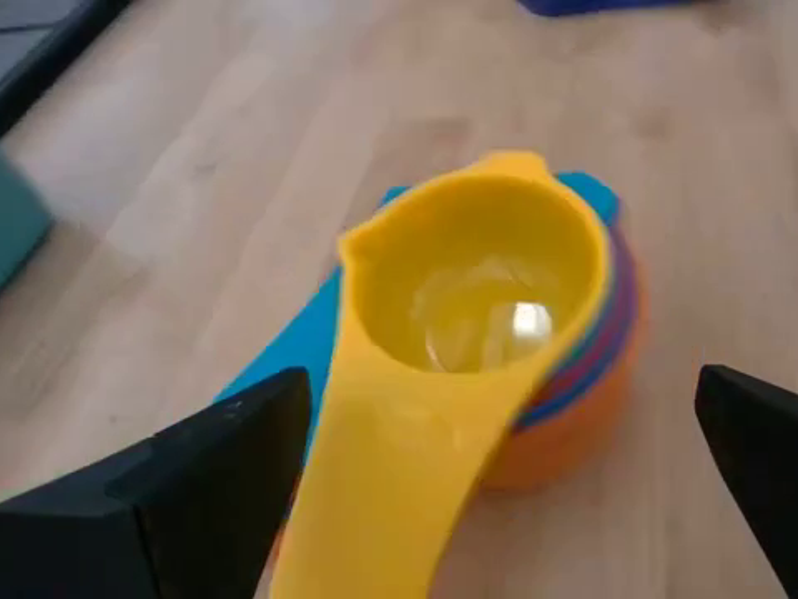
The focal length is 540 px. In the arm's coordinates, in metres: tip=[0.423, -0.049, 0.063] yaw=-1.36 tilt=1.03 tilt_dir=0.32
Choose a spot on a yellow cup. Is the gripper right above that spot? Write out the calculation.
Yellow cup: at (476, 283)
Spot straight below the gripper: (508, 405)
Error right in the picture ≈ -0.008 m
Error up in the picture ≈ 0.046 m
Picture right, in the arm's axes = (cos(yaw), sin(yaw)) = (cos(-1.36), sin(-1.36)) = (0.209, -0.978)
Picture up, in the arm's axes = (-sin(yaw), cos(yaw)) = (0.978, 0.209)
Move = error right · picture right + error up · picture up = -0.008 · (0.209, -0.978) + 0.046 · (0.978, 0.209) = (0.043, 0.017) m
New position = tip + move = (0.423, -0.049) + (0.043, 0.017) = (0.466, -0.032) m
Distance to move = √(0.043² + 0.017²) = 0.046 m
Lined up (within 0.02 m)? 0.046 ≥ 0.02, so no
